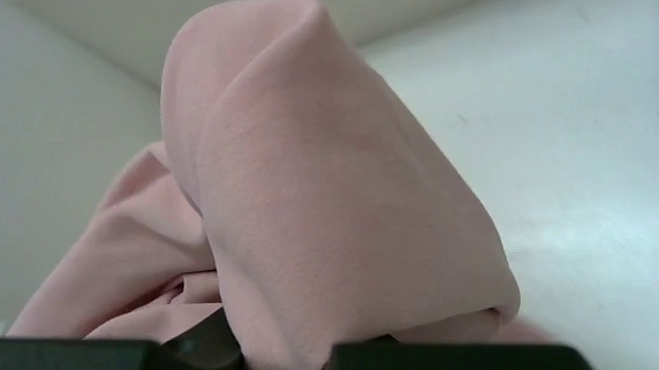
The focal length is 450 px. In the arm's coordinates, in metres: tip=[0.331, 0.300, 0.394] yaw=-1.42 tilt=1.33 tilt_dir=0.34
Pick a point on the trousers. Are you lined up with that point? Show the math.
Trousers: at (319, 194)
Spot straight below the gripper: (551, 349)
Error right in the picture ≈ 0.047 m (measured parallel to the ground, though from here the point appears left of the landing spot)
Error up in the picture ≈ -0.006 m (measured parallel to the ground, though from here the point appears above the landing spot)
Picture right, in the arm's axes = (cos(yaw), sin(yaw)) = (cos(-1.42), sin(-1.42)) = (0.150, -0.989)
Picture up, in the arm's axes = (-sin(yaw), cos(yaw)) = (0.989, 0.150)
Move = error right · picture right + error up · picture up = 0.047 · (0.150, -0.989) + (-0.006) · (0.989, 0.150) = (0.001, -0.047) m
New position = tip + move = (0.331, 0.300) + (0.001, -0.047) = (0.332, 0.253) m
Distance to move = √(0.001² + (-0.047)²) = 0.047 m
Lined up (within 0.02 m)? 0.047 ≥ 0.02, so no
